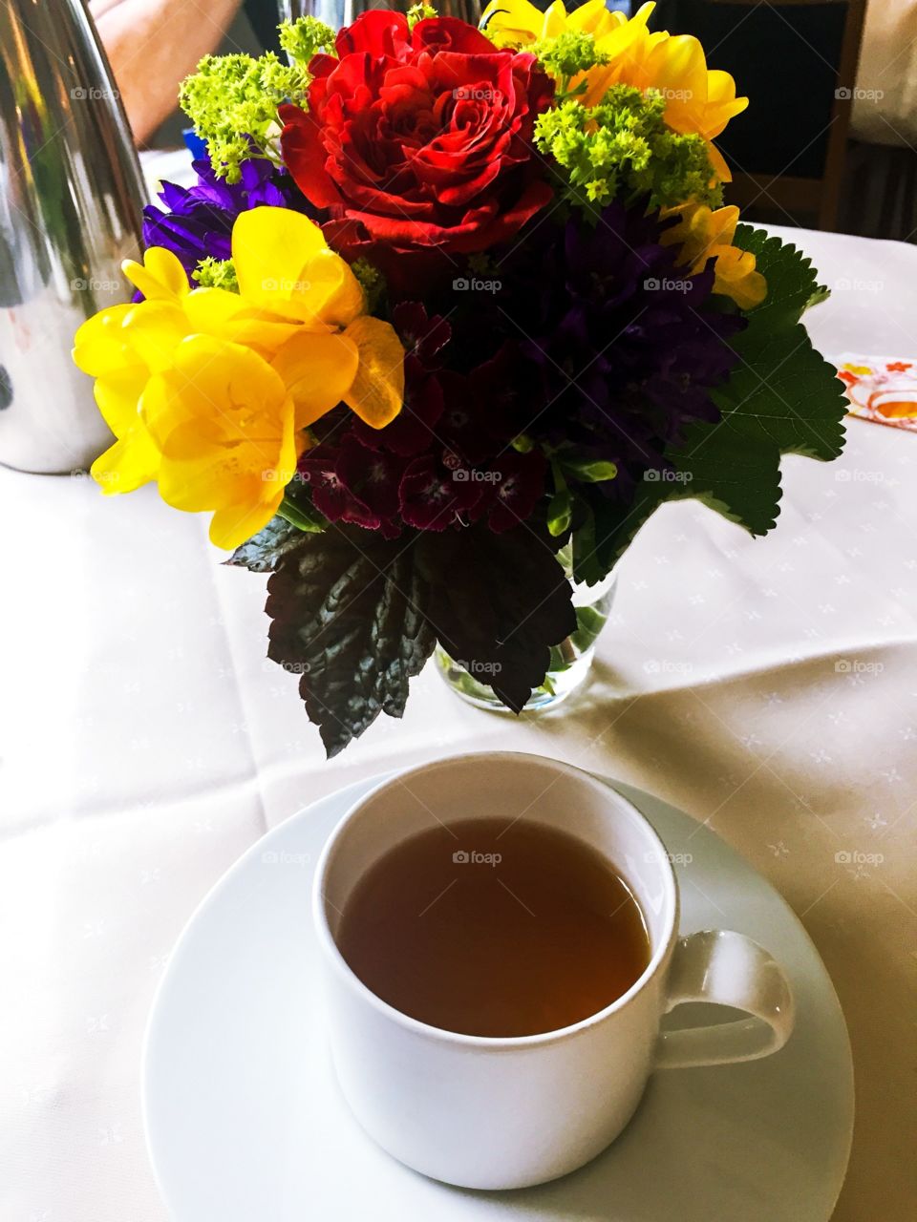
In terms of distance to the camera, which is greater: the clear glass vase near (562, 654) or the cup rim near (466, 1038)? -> The clear glass vase.
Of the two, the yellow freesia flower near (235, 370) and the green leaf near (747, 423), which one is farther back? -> The green leaf.
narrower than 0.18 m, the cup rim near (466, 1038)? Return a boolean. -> True
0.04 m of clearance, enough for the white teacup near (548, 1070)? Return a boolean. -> False
